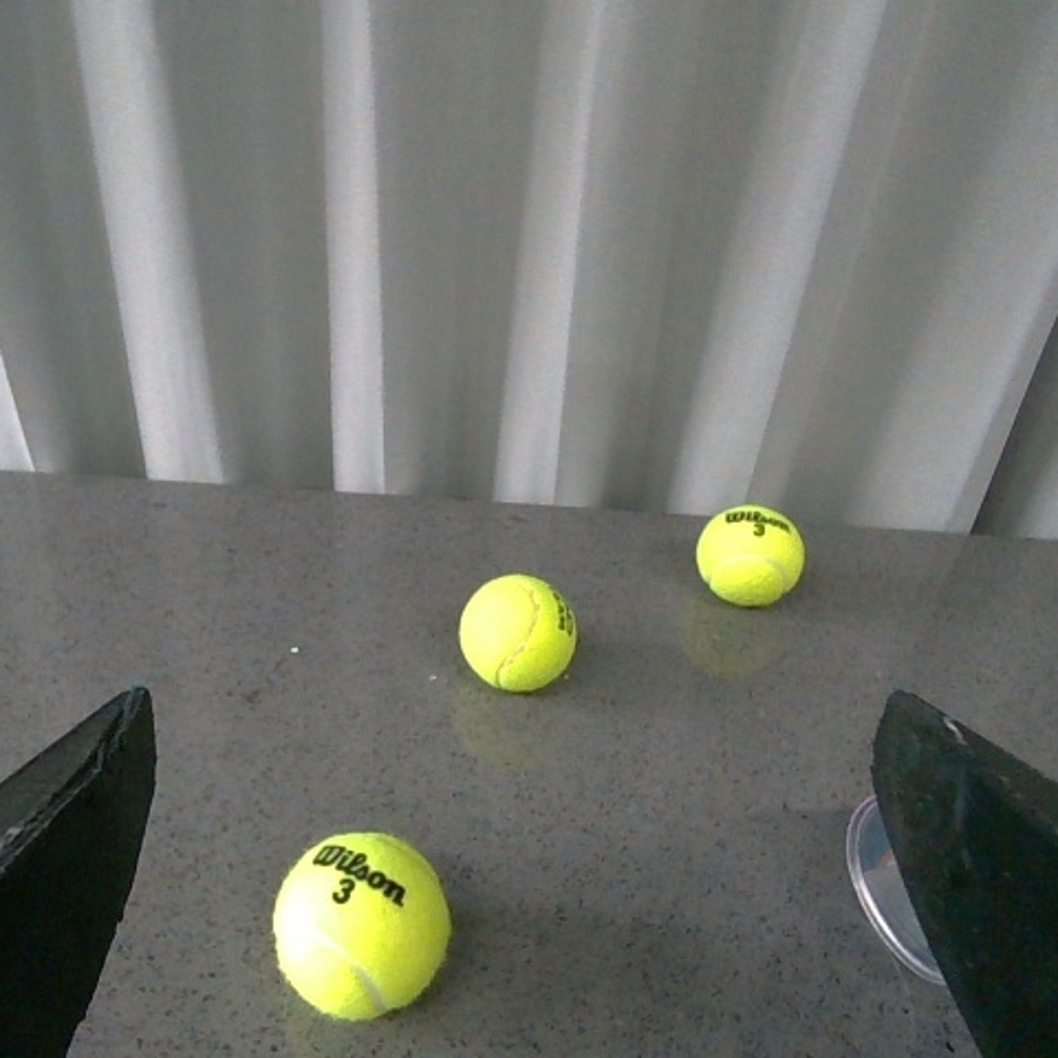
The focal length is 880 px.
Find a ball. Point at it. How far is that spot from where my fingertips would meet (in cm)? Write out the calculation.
Where the fingertips would meet: pixel (503, 727), depth ≈ 10.2 cm
Ball: pixel (362, 920), depth ≈ 31.6 cm
Ahead = object depth − fingertip depth = 31.6 − 10.2 = 21.4 cm
Right of the fingertips ≈ -3.2 cm
Down from the fingertips ≈ 11.5 cm
Distance = √(ahead² + right² + down²) = √(21.4² + (-3.2)² + 11.5²) = 24.5 cm
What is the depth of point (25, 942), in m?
0.07
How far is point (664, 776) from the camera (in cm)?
45.9
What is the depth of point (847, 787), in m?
0.46
